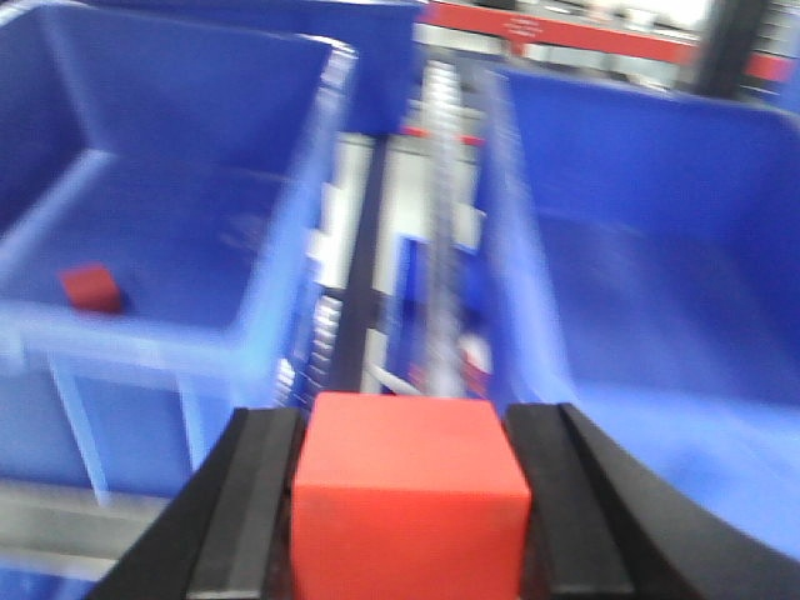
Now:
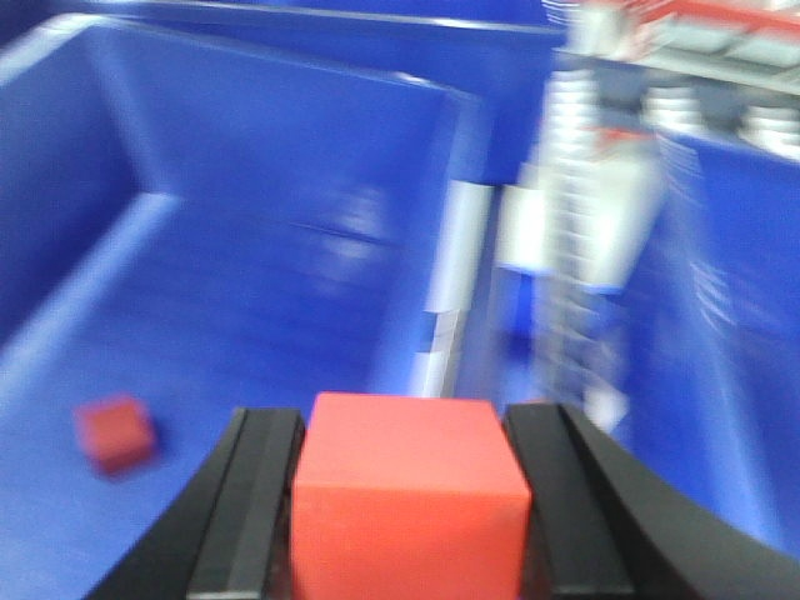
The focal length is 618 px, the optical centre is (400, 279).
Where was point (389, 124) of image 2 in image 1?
[287, 73]
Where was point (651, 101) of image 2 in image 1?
hidden
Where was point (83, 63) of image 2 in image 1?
[35, 33]
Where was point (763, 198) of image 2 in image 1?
[561, 112]
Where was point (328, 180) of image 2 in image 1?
[242, 125]
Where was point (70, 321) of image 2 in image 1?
[36, 233]
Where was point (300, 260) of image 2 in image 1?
[224, 190]
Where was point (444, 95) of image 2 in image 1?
[327, 47]
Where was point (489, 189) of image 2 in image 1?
[374, 139]
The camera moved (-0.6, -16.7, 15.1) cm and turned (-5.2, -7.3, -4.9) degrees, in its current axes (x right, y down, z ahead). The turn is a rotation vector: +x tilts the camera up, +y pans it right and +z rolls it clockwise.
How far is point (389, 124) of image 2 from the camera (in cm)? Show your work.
Same point in image 1: (287, 73)
Lens distortion: small
Corrected for the turn = (287, 73) rotated by (5.2, 7.3, 4.9) degrees = (385, 6)
Shift in y = 6 - 124 = -118 px
Pixels from centre = 6 - 279 = -273 px
Depth = (focal length * move down - pixels from centre * move ahead) / shift = (618 * (-16.7) - (-273) * 15.1) / (-118) = (-10320.6 - (-4122.3)) / (-118) = -6198.3 / (-118) = 52.5 cm
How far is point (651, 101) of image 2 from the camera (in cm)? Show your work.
Same point in image 1: hidden, so can't triangulate
Estimated depth ≈ 94.2 cm
